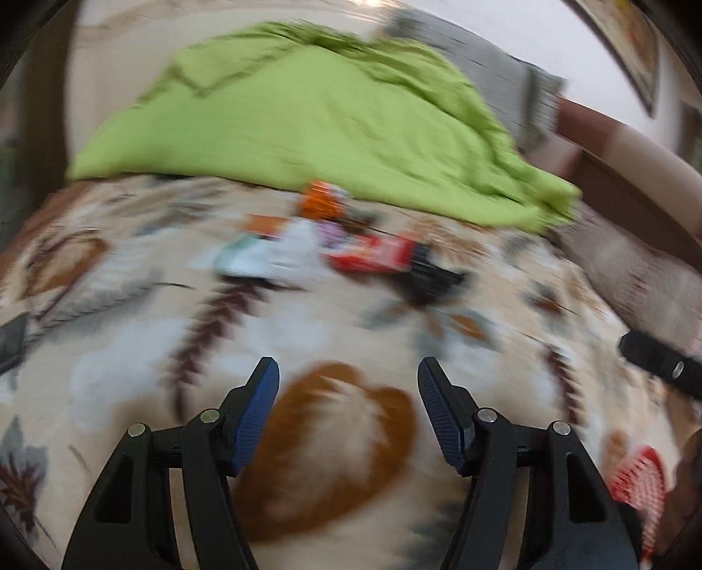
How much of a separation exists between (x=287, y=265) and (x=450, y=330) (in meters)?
0.179

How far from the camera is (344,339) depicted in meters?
0.236

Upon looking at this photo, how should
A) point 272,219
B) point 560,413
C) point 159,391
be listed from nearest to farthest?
point 159,391 < point 560,413 < point 272,219

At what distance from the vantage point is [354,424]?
175mm

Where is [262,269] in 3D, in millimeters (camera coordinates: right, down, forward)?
(-80, -20, 240)

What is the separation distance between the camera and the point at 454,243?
1.400 ft

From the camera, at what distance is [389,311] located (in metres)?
0.274

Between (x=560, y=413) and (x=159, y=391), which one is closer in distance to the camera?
(x=159, y=391)

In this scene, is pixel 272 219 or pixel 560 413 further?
pixel 272 219

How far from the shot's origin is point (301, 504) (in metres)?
0.123

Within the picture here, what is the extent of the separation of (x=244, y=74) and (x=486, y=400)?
2.171ft

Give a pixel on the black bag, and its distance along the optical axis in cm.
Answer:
(432,276), 27.3 cm

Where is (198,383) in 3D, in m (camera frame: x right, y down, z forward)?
(-0.109, 0.066, 0.165)

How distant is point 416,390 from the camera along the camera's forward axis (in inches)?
8.10

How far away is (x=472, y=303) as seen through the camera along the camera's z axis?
0.310 metres

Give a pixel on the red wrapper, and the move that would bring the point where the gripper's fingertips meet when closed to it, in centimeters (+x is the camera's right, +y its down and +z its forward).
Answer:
(373, 257), offset (2.5, -7.1, 14.8)

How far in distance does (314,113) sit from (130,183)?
38.4 centimetres

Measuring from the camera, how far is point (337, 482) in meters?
0.138

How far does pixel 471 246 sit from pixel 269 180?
1.187ft

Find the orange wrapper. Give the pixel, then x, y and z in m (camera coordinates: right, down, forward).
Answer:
(323,201), at (-0.038, -0.129, 0.368)
